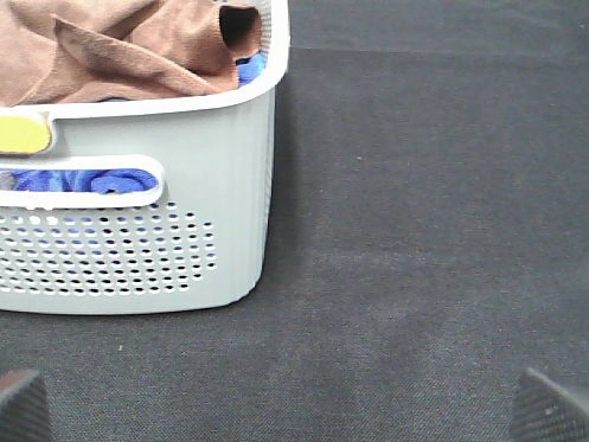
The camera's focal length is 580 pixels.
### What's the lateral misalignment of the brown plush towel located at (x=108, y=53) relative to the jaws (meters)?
Roughly 0.124 m left.

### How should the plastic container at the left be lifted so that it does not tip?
Grip opposite sides and keep it level.

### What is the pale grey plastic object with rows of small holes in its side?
A perforated plastic basket.

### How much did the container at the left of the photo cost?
The photo does not show its price.

